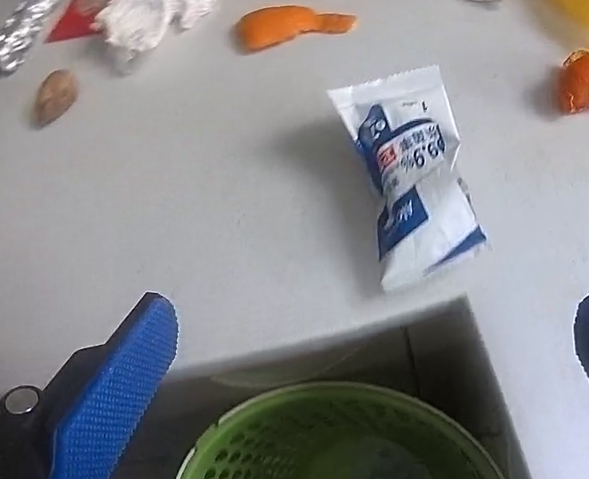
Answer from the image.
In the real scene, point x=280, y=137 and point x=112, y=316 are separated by 5 in, point to point.
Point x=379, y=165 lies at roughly 9 in from the camera.
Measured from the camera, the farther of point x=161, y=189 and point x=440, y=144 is point x=161, y=189.
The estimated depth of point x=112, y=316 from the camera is 10 in.
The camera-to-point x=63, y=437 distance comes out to 3 in.
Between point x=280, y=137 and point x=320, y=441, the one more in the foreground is point x=280, y=137.
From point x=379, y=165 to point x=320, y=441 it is 17 in.
